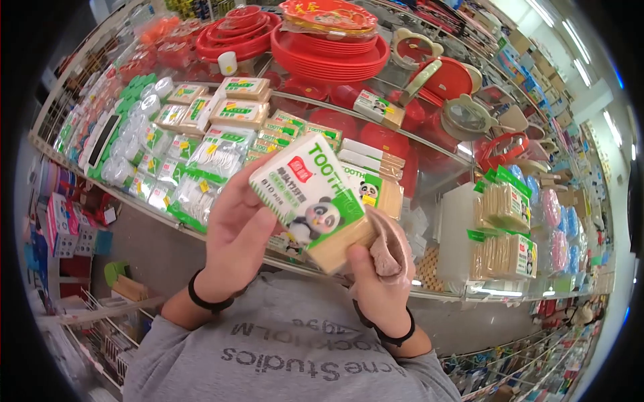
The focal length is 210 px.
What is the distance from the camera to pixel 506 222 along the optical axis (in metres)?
0.272

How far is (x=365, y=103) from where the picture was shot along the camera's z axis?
1.559 feet

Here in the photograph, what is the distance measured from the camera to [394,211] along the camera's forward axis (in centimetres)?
34.1

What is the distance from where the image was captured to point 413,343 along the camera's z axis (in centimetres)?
29.5

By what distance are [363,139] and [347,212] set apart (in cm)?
62.8

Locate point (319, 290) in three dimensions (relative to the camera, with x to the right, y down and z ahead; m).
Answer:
(-0.019, 0.167, 0.382)

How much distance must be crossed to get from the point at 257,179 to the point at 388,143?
2.296 feet

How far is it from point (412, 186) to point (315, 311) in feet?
2.073

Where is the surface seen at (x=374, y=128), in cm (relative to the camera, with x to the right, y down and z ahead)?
(17.1, -28.9, 72.9)

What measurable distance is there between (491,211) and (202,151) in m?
0.582

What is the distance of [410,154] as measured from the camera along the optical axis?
2.508 ft

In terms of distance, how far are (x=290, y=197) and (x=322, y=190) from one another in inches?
1.01

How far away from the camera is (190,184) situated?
1.149ft

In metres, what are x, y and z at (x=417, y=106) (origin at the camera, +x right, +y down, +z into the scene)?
(0.410, -0.461, 0.821)

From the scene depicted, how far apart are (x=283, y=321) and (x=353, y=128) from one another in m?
0.699

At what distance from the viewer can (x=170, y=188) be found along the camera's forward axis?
34.6 cm

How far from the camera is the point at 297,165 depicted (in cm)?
14.9

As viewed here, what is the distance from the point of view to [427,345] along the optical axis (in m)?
0.308
